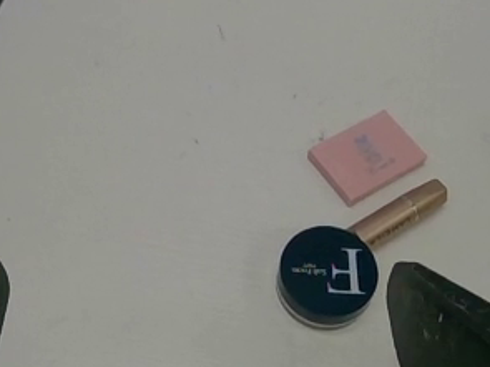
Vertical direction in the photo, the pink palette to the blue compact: down.
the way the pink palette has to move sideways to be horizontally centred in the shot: left.
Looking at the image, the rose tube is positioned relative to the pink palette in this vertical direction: down.
